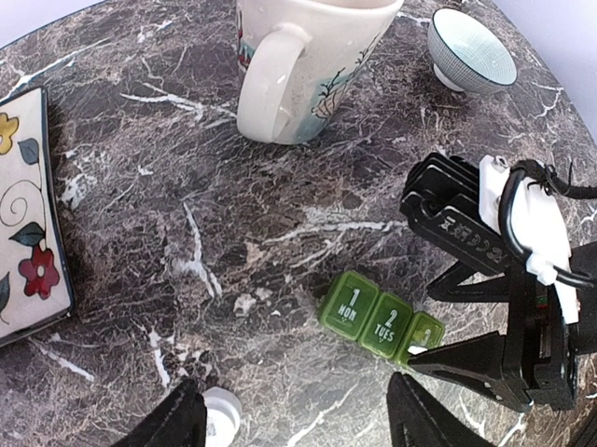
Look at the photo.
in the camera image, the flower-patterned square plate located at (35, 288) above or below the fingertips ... above
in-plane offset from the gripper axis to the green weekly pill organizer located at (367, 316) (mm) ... right: 46 and down: 46
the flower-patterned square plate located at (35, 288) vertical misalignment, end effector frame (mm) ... down: 24
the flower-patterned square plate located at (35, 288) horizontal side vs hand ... left
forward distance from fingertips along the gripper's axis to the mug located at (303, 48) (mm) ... 94
